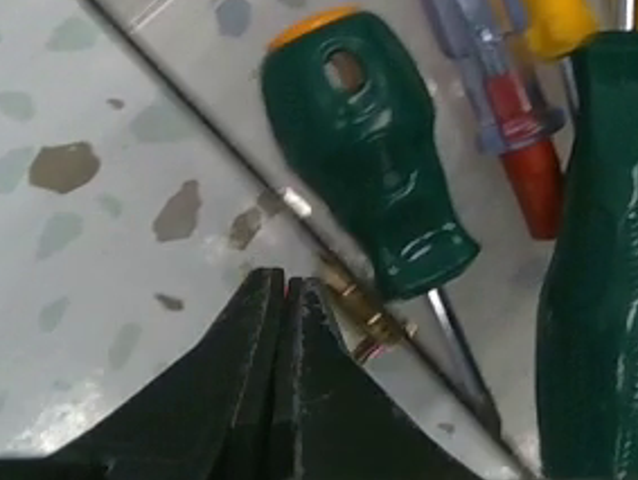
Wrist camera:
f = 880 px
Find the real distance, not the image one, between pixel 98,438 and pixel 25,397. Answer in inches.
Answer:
8 in
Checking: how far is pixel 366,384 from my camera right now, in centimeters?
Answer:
10 cm
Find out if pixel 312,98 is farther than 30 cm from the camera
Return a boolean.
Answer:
false
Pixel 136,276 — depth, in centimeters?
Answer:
27 cm
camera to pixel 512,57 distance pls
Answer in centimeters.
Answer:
19 cm
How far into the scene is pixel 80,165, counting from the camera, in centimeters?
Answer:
27 cm
